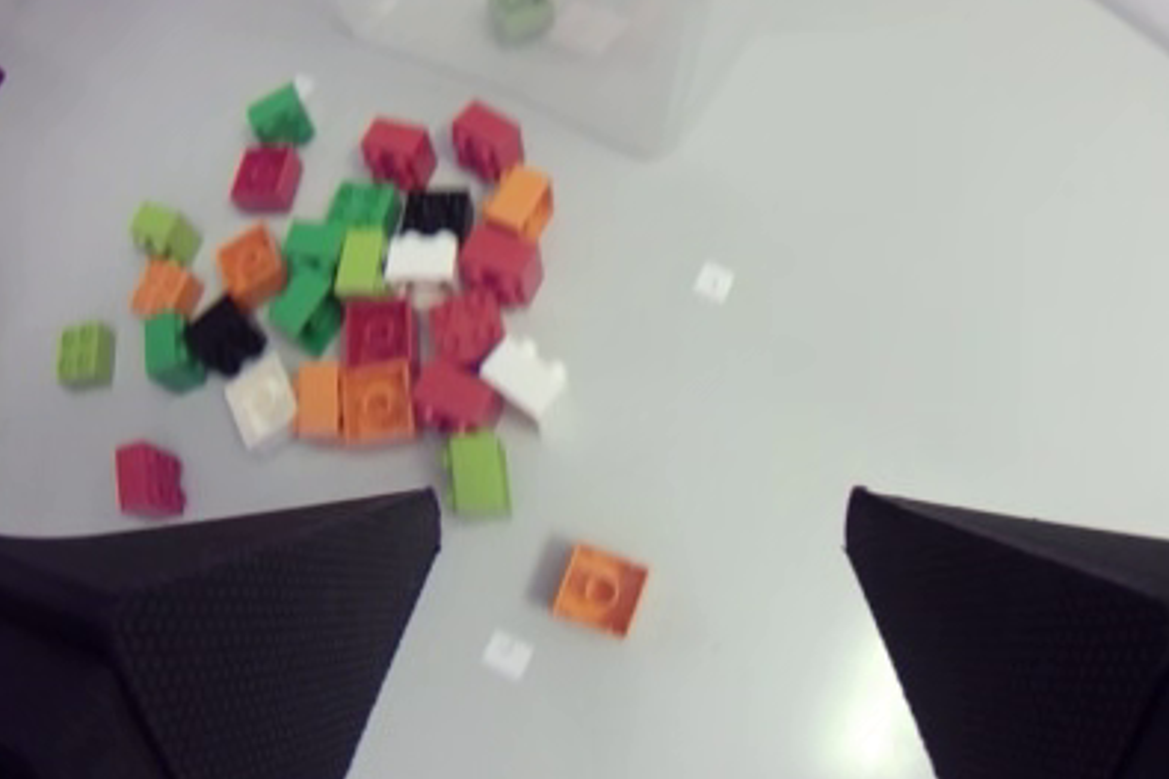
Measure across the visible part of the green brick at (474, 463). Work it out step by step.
Real span ≈ 3.2 cm
Endpoints: (471, 433), (481, 512)
Apparent span = sqrt((481 - 471)^2 + (512 - 433)^2) = 80 px
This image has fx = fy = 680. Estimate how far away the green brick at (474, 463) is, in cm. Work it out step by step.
Depth = focal length * real span / apparent span = 680 * 3.2 / 80 = 27.2 cm
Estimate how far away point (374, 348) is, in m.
0.285
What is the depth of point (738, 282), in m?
0.329
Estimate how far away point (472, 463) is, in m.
0.257
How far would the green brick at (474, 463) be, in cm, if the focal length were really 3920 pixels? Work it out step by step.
Depth = focal length * real span / apparent span = 3920 * 3.2 / 80 = 156.8 cm
